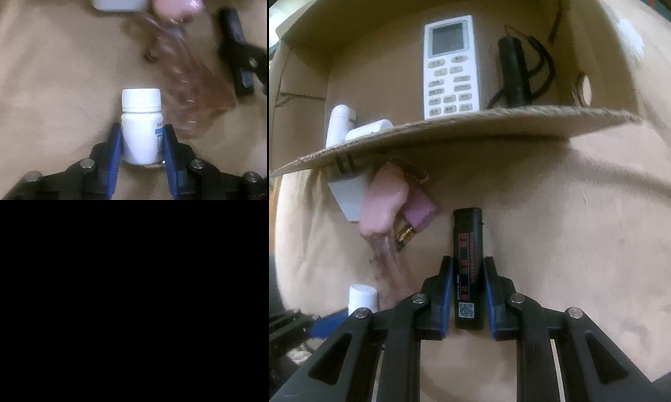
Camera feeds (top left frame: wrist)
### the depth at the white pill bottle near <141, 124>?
0.11 m

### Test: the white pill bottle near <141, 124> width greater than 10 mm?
yes

